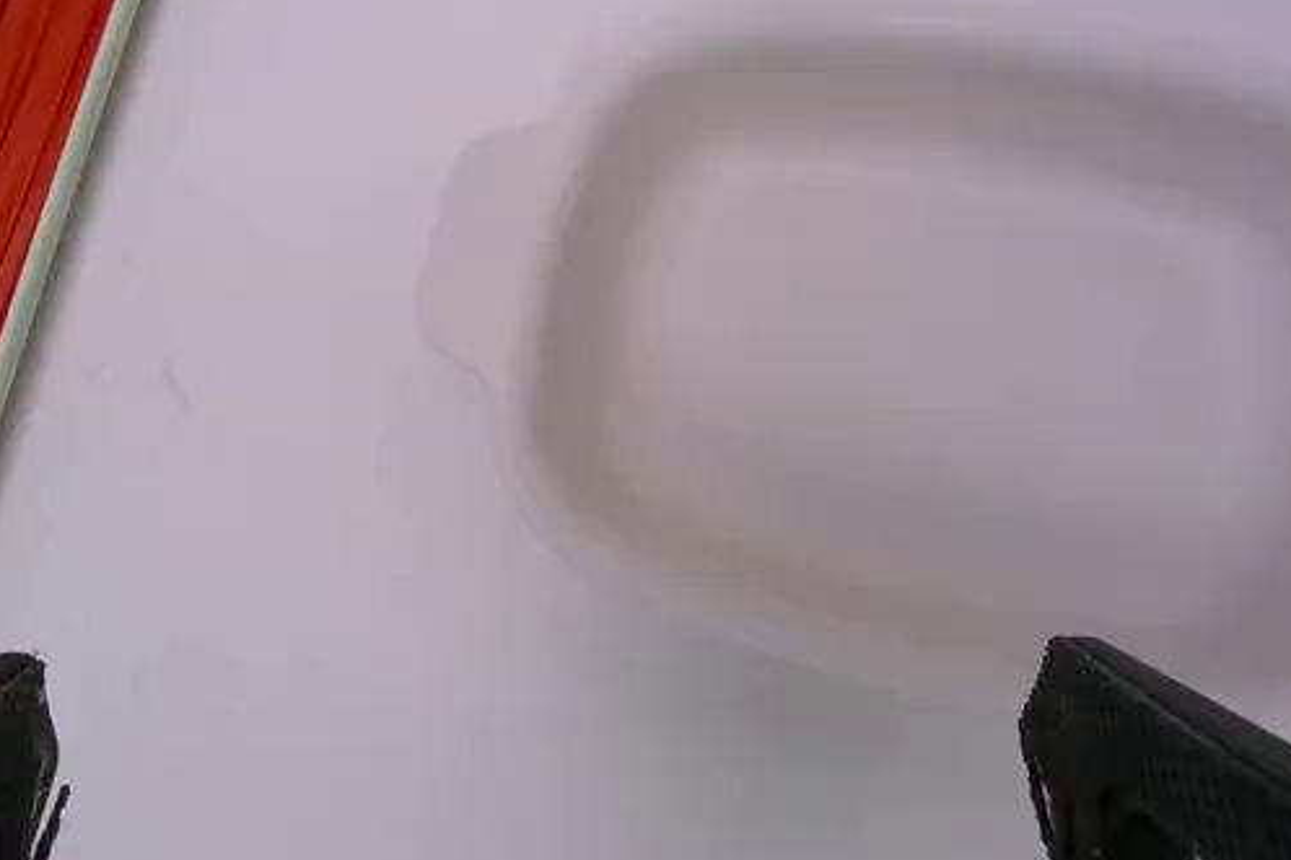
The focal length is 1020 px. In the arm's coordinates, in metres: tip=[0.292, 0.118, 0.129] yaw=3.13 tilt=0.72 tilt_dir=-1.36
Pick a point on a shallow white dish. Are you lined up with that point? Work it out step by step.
Shallow white dish: pixel (918, 353)
Going straight down, the gripper lands at: (679, 629)
Error right in the image ≈ 0.062 m
Error up in the image ≈ 0.066 m
Image right, in the arm's axes = (cos(yaw), sin(yaw)) = (cos(3.13), sin(3.13)) = (-1.000, 0.012)
Image up, in the arm's axes = (-sin(yaw), cos(yaw)) = (-0.012, -1.000)
Move = error right × image right + error up × image up = 0.062 × (-1.000, 0.012) + 0.066 × (-0.012, -1.000) = (-0.063, -0.065) m
Target = tip + move = (0.292, 0.118) + (-0.063, -0.065) = (0.229, 0.053) m
Distance to move = √((-0.063)² + (-0.065)²) = 0.091 m
Lined up (within 0.02 m)? 0.091 ≥ 0.02, so no
